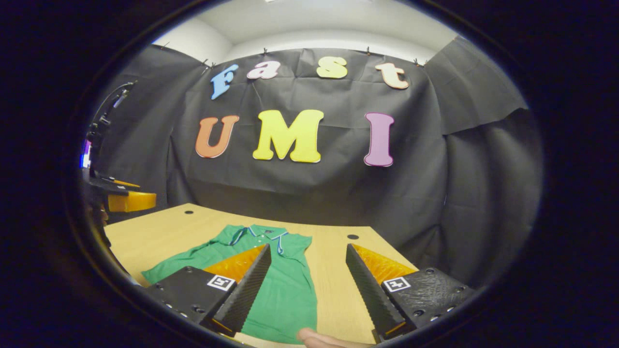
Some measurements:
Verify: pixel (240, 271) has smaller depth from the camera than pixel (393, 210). Yes
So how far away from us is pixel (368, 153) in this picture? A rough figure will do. I'd estimate 68 cm.
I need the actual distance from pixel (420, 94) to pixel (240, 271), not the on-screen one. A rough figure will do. approx 113 cm
